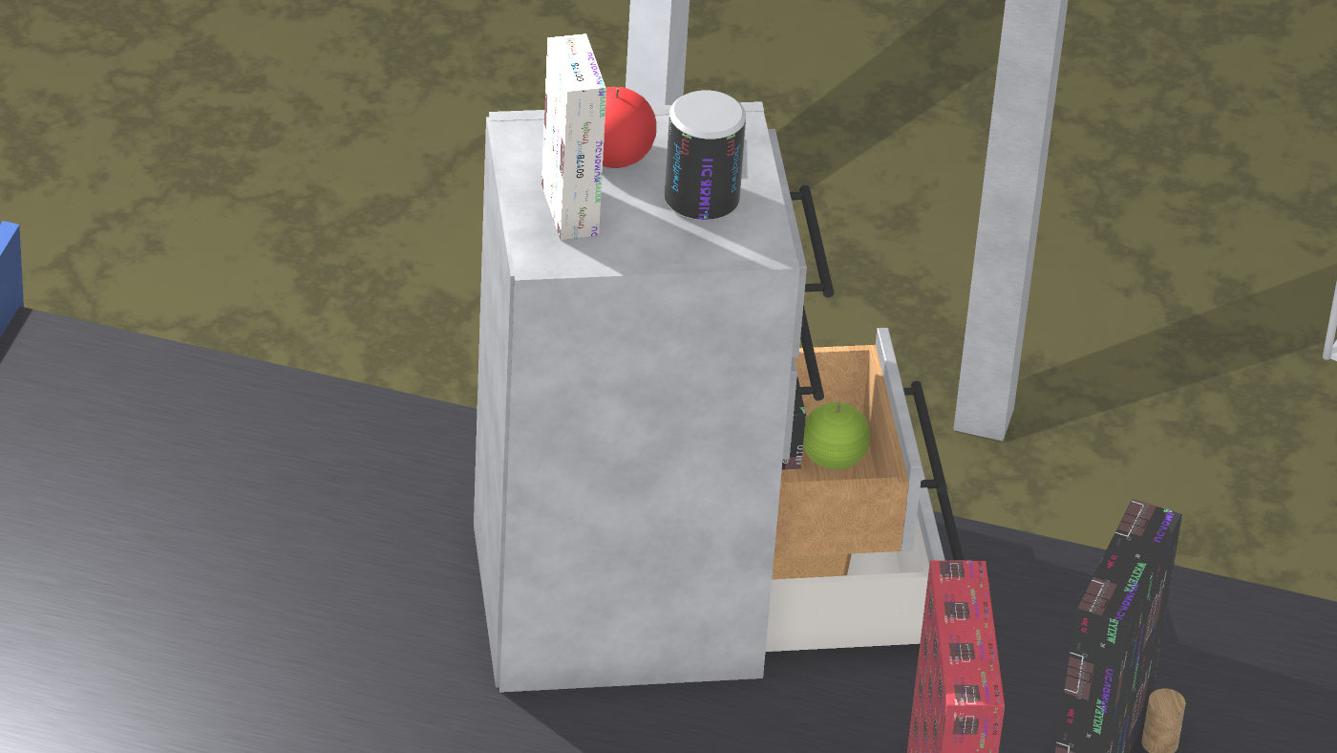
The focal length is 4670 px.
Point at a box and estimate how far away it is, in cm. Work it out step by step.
Pixel: (573, 136)
Edge pixels: (569, 238), (578, 34)
Size in the image = √((578 − 569)² + (238 − 34)²) = 204 px
Real size ≈ 20.2 cm
Distance from the camera = focal length × real size ÷ size in the image = 4670 × 20.2 ÷ 204 = 462.4 cm
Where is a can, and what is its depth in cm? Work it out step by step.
Pixel: (705, 155)
Edge pixels: (699, 220), (709, 90)
Size in the image = √((709 − 699)² + (220 − 90)²) = 130 px
Real size ≈ 12.7 cm
Distance from the camera = focal length × real size ÷ size in the image = 4670 × 12.7 ÷ 130 = 456.2 cm
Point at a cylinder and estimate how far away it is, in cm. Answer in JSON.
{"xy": [1163, 721], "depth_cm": 479.0}
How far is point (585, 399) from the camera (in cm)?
459.0
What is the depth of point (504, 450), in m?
4.63
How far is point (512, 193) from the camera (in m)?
4.58
